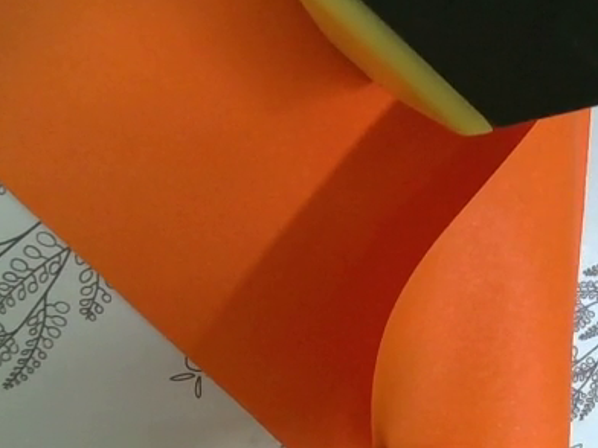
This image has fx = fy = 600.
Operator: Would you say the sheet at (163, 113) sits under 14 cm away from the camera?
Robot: yes
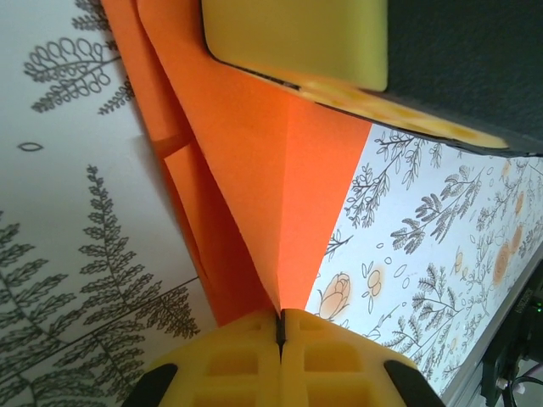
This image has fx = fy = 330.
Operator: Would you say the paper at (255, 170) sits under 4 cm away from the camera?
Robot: no
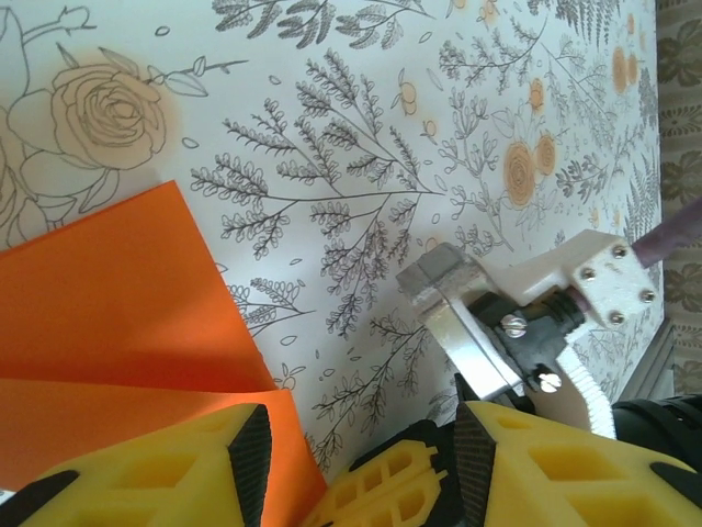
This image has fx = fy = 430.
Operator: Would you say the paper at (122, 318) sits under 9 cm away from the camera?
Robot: no
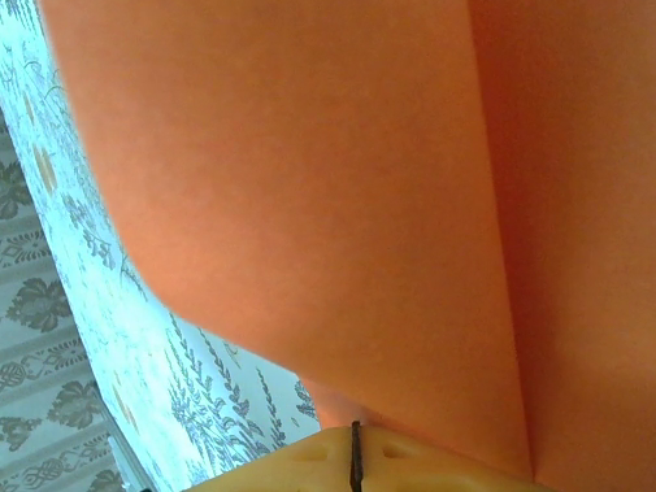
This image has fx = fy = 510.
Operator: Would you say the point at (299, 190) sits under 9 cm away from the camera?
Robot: yes
